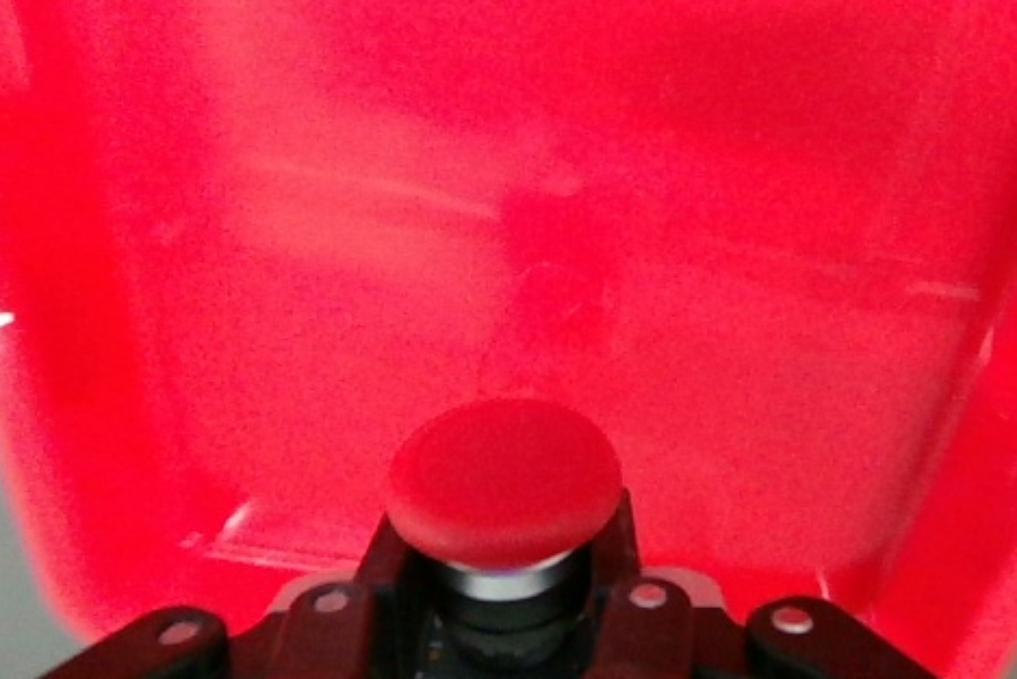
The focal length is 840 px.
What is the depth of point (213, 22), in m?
0.18
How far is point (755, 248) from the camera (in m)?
0.20
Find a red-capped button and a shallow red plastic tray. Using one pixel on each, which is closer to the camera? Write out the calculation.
Red-capped button: at (504, 484), depth: about 13.7 cm
Shallow red plastic tray: at (760, 94), depth: about 17.9 cm
Depths: 13.7 < 17.9
Answer: red-capped button
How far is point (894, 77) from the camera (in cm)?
17.5
